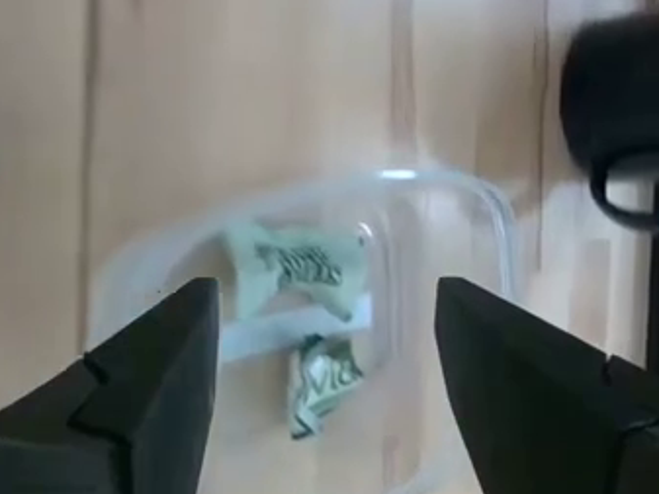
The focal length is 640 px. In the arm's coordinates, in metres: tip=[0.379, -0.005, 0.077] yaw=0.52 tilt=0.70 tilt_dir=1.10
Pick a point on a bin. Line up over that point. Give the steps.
Bin: at (444, 247)
Going straight down, the gripper lands at: (136, 270)
Error right in the image ~ 0.140 m
Error up in the image ~ 0.001 m
Image right, in the arm's axes = (cos(yaw), sin(yaw)) = (cos(0.52), sin(0.52)) = (0.868, 0.497)
Image up, in the arm's axes = (-sin(yaw), cos(yaw)) = (-0.497, 0.868)
Move = error right * image right + error up * image up = 0.140 * (0.868, 0.497) + 0.001 * (-0.497, 0.868) = (0.121, 0.070) m
New position = tip + move = (0.379, -0.005) + (0.121, 0.070) = (0.500, 0.065) m
Distance to move = sqrt(0.121**2 + 0.070**2) = 0.140 m
Lined up already (within 0.02 m)? 0.140 >= 0.02, so no
